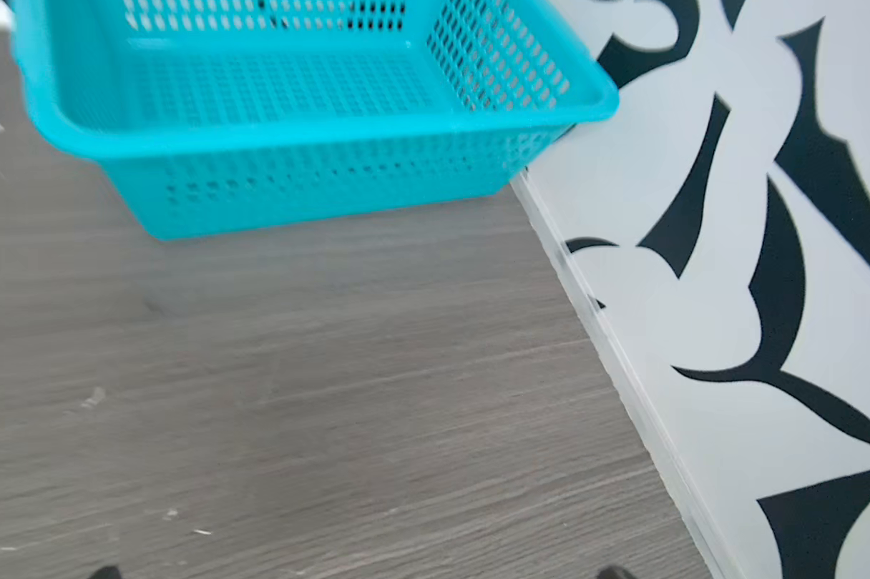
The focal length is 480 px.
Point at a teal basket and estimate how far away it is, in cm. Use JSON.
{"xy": [296, 56], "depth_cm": 43.9}
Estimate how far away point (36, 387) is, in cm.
24.6
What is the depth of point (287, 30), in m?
0.434
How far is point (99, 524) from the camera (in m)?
0.222
